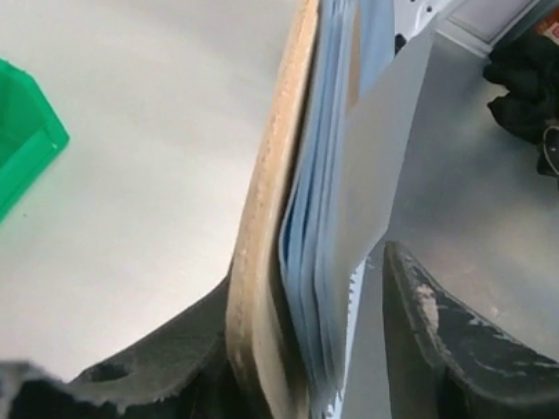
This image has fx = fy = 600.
Quick one: depth of point 541,236? No need to be exact.
Answer: 0.74 metres
the depth at point 493,279? No need to be exact.
Answer: 0.67 metres
How far is point 407,393 located from point 148,4? No need to be exact.
Answer: 0.64 metres
Find the distance between point 519,19 and the camera. No need to be exact.
Answer: 0.84 metres
i need the depth for point 407,393
No need to be exact.
Answer: 0.09 metres
How do point 196,350 and point 537,54 compare, which is closer to the camera?
Answer: point 196,350
